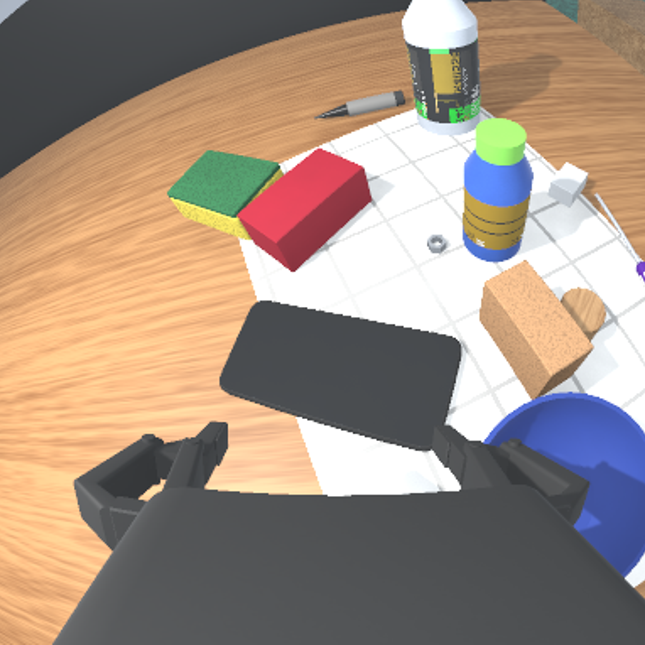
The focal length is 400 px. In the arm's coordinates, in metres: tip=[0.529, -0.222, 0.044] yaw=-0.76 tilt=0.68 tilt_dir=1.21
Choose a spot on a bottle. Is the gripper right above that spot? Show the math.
Bottle: at (495, 191)
Where the gripper would land if lowered straight down: (369, 469)
Gap right in the image: about 0.094 m
Gap up in the image: about 0.138 m
Image right, in the arm's axes = (cos(yaw), sin(yaw)) = (cos(-0.76), sin(-0.76)) = (0.725, -0.689)
Image up, in the arm's axes = (-sin(yaw), cos(yaw)) = (0.689, 0.725)
Move = gap right * image right + gap up * image up = 0.094 * (0.725, -0.689) + 0.138 * (0.689, 0.725) = (0.163, 0.035) m
New position = tip + move = (0.529, -0.222) + (0.163, 0.035) = (0.692, -0.187) m
Length of the move = sqrt(0.163^2 + 0.035^2) = 0.167 m
Lined up (within 0.02 m)? 0.167 >= 0.02, so no
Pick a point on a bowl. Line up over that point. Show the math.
Bowl: at (601, 460)
Where the gripper would land if lowered straight down: (369, 469)
Gap right in the image: about 0.137 m
Gap up in the image: about -0.013 m (as if seen from straight overhead; perspective puts the point's pixel above the landing spot)
Image right, in the arm's axes = (cos(yaw), sin(yaw)) = (cos(-0.76), sin(-0.76)) = (0.725, -0.689)
Image up, in the arm's axes = (-sin(yaw), cos(yaw)) = (0.689, 0.725)
Move = gap right * image right + gap up * image up = 0.137 * (0.725, -0.689) + (-0.013) * (0.689, 0.725) = (0.090, -0.104) m
New position = tip + move = (0.529, -0.222) + (0.090, -0.104) = (0.619, -0.326) m
Length of the move = sqrt(0.090^2 + (-0.104)^2) = 0.138 m
Lined up before the move (within 0.02 m)? 0.138 >= 0.02, so no
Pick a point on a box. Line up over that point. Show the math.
Box: at (532, 330)
Where the gripper would land if lowered straight down: (369, 469)
Gap right in the image: about 0.098 m
Gap up in the image: about 0.057 m
Image right, in the arm's axes = (cos(yaw), sin(yaw)) = (cos(-0.76), sin(-0.76)) = (0.725, -0.689)
Image up, in the arm's axes = (-sin(yaw), cos(yaw)) = (0.689, 0.725)
Move = gap right * image right + gap up * image up = 0.098 * (0.725, -0.689) + 0.057 * (0.689, 0.725) = (0.110, -0.026) m
New position = tip + move = (0.529, -0.222) + (0.110, -0.026) = (0.639, -0.248) m
Length of the move = sqrt(0.110^2 + (-0.026)^2) = 0.113 m
Lined up before the move (within 0.02 m)? 0.113 >= 0.02, so no
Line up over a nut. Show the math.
Nut: at (436, 240)
Where the gripper would land if lowered straight down: (369, 469)
Gap right in the image: about 0.059 m
Gap up in the image: about 0.160 m
Image right, in the arm's axes = (cos(yaw), sin(yaw)) = (cos(-0.76), sin(-0.76)) = (0.725, -0.689)
Image up, in the arm's axes = (-sin(yaw), cos(yaw)) = (0.689, 0.725)
Move = gap right * image right + gap up * image up = 0.059 * (0.725, -0.689) + 0.160 * (0.689, 0.725) = (0.153, 0.075) m
New position = tip + move = (0.529, -0.222) + (0.153, 0.075) = (0.682, -0.147) m
Length of the move = sqrt(0.153^2 + 0.075^2) = 0.170 m
Lined up before the move (within 0.02 m)? 0.170 >= 0.02, so no
